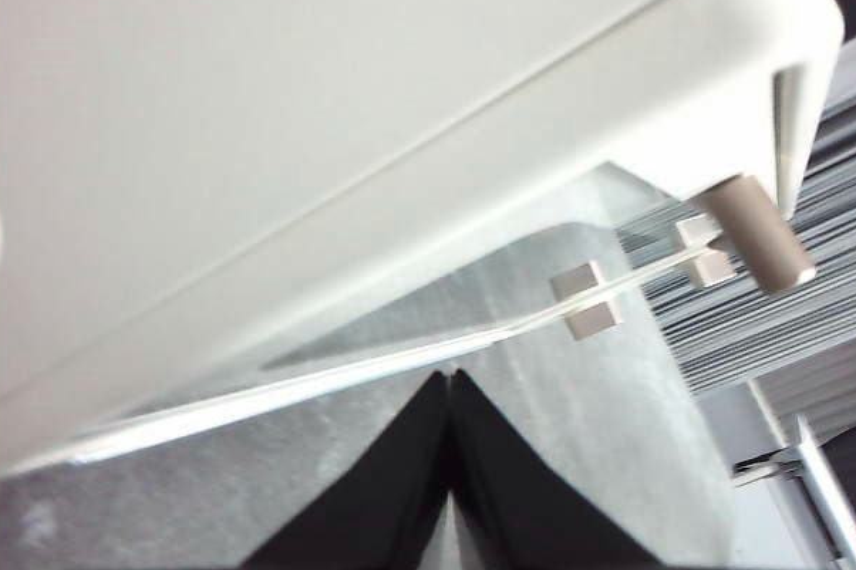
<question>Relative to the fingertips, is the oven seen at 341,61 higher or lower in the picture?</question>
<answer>Higher.</answer>
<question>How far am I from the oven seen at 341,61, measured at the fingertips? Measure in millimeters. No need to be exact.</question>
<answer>64 mm.</answer>
